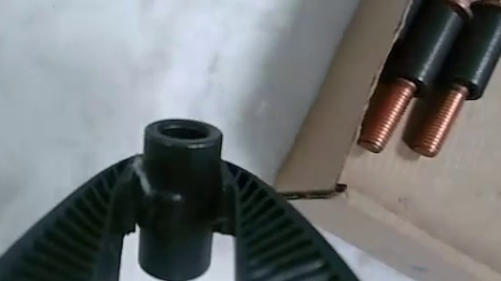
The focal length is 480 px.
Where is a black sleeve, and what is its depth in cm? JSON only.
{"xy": [181, 153], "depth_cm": 11.2}
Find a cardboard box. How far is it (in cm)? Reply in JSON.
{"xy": [322, 132], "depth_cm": 15.8}
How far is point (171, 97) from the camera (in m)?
0.176
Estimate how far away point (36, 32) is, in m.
0.173
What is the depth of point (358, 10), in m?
0.190
